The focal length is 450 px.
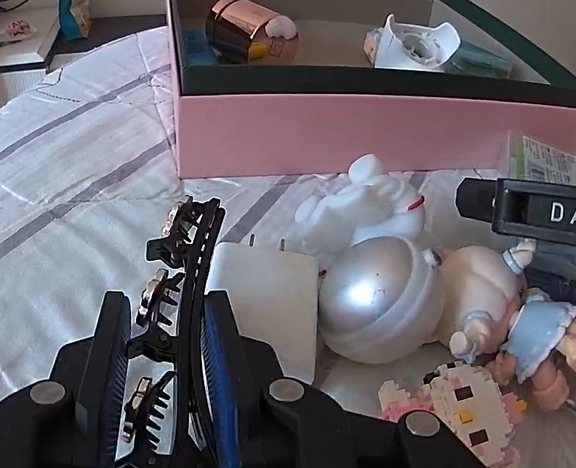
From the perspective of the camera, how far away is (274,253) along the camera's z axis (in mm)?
162

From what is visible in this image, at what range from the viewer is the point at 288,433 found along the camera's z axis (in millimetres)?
75

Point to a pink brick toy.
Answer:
(465, 411)

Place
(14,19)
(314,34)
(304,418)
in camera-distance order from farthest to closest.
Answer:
1. (14,19)
2. (314,34)
3. (304,418)

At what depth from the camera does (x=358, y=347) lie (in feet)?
0.468

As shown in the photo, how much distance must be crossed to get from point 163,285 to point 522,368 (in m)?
0.129

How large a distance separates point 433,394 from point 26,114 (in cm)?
25.6

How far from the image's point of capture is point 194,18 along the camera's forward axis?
0.363 meters

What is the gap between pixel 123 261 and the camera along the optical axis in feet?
0.556

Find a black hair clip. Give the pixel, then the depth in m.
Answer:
(183, 294), 0.114 m

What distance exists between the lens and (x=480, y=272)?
0.503 feet

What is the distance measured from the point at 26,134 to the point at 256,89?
0.436 feet

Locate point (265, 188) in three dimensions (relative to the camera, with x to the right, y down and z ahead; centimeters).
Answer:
(-1.1, -2.2, 21.9)

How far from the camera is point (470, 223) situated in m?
0.224

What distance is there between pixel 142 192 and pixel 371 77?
0.400 ft

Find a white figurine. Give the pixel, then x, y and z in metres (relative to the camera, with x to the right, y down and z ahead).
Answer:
(366, 206), at (0.028, -0.009, 0.157)

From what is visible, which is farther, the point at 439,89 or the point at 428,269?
the point at 439,89

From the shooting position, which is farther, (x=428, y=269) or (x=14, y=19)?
(x=14, y=19)

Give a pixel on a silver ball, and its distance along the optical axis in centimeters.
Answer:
[380, 298], 13.9 centimeters

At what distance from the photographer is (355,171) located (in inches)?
6.60

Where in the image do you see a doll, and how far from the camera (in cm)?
(523,331), 14.3 cm

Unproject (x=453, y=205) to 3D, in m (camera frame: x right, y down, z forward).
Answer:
(0.091, -0.013, 0.233)

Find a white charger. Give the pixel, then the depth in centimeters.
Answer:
[267, 302], 14.7 centimeters
